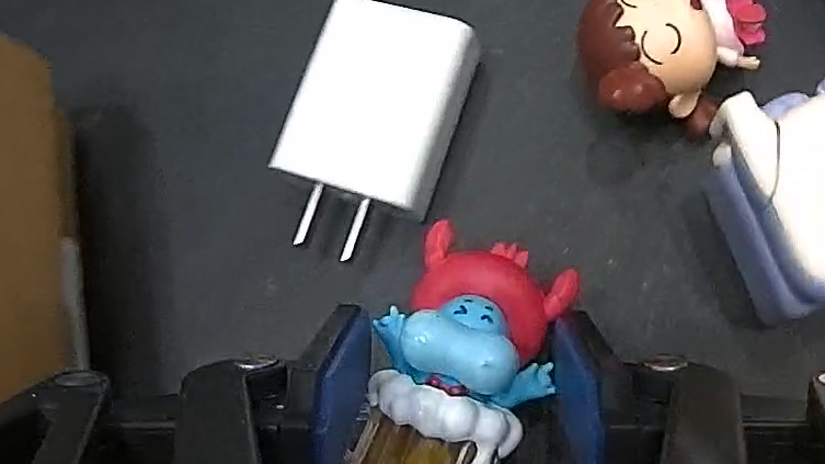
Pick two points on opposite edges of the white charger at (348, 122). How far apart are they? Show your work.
Physical size ≈ 3.9 cm
Edge pixels: (291, 102), (446, 156)
Size in pixels = √((446 − 291)² + (156 − 102)²) = 164 px
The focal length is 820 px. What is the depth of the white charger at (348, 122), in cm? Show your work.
Depth = focal length × physical size / size in pixels = 820 × 3.9 / 164 = 19.5 cm
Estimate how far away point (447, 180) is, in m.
0.199
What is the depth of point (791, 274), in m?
0.144
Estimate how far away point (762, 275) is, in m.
0.154
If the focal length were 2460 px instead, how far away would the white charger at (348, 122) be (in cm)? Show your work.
Depth = focal length × physical size / size in pixels = 2460 × 3.9 / 164 = 58.5 cm
